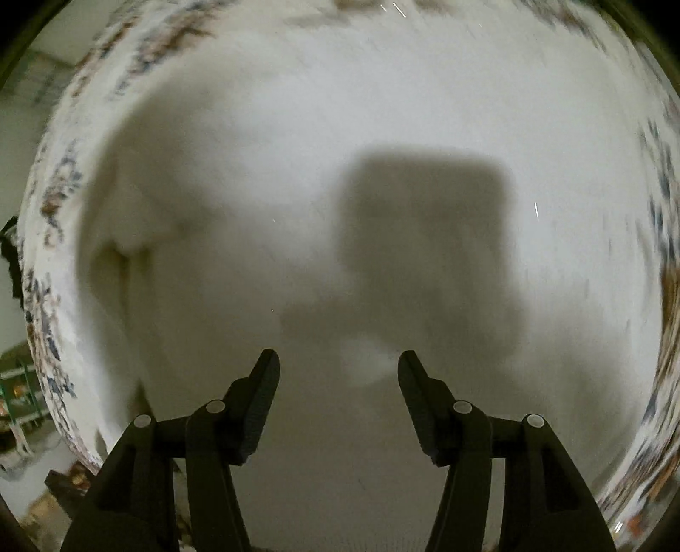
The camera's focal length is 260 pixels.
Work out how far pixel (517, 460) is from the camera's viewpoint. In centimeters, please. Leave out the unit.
5.0

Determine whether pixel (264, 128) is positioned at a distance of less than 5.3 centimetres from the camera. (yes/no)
no

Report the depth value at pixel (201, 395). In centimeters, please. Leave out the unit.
13.4

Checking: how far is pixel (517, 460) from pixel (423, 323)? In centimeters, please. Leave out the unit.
7.4

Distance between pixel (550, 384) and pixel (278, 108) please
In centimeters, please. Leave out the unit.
21.9

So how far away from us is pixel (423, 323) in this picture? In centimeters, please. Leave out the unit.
11.4

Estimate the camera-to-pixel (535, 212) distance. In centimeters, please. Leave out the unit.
10.3

